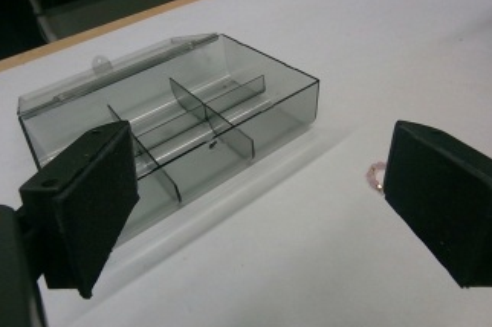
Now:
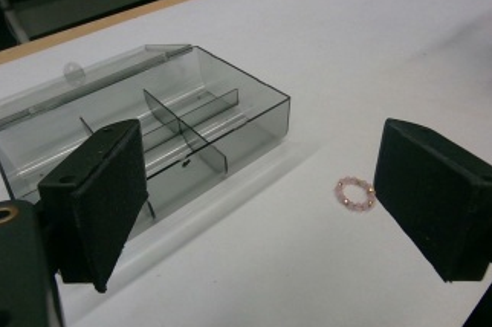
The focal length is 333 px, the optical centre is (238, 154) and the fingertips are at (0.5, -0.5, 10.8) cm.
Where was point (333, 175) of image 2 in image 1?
[365, 161]
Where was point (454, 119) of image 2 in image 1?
out of view
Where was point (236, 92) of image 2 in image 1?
[262, 78]
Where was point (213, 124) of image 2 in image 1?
[240, 110]
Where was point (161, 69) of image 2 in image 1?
[186, 58]
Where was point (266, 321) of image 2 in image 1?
[295, 306]
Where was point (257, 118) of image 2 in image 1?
[285, 101]
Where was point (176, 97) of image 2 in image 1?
[203, 85]
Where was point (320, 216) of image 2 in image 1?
[351, 201]
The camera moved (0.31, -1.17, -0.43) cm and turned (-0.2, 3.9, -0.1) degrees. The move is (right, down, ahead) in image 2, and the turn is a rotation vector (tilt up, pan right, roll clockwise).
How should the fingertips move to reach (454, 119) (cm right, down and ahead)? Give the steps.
In image 1: out of view, so can't triangulate
Depth by eye ≈ 27.9 cm
Right of the camera ≈ 18.3 cm
Down from the camera ≈ -2.9 cm
Offset = (right, down, depth) − fingertips = (18.3, -2.9, 27.9) − (0.5, -0.5, 10.8) = (17.8, -2.4, 17.1) cm
Would the fingertips close on that exact spot? no
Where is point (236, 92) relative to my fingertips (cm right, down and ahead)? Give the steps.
In image 1: (262, 78)
Lens distortion: small
Without the rotation = (262, 78) rotated by (0.2, -3.9, 0.1) degrees = (239, 77)
Shift in y = 77 − 92 = -15 px
Pixels from centre = 77 − 154 = -77 px
Depth = (focal length × move down − pixels from centre × move ahead) ÷ shift = (333 × (-1.17) − (-77) × (-0.43)) ÷ (-15) = (-389.61 − 33.11) ÷ (-15) = -422.72 ÷ (-15) = 28.2 cm
Right of the camera = (x − centre x) × depth ÷ focal length = (236 − 238) × 28.2 ÷ 333 = -0.2 cm
Down from the camera = (y − centre y) × depth ÷ focal length = (92 − 154) × 28.2 ÷ 333 = -5.3 cm
Offset = (right, down, depth) − fingertips = (-0.2, -5.3, 28.2) − (0.5, -0.5, 10.8) = (-0.7, -4.8, 17.4) cm
Would the fingertips close on that exact spot? no
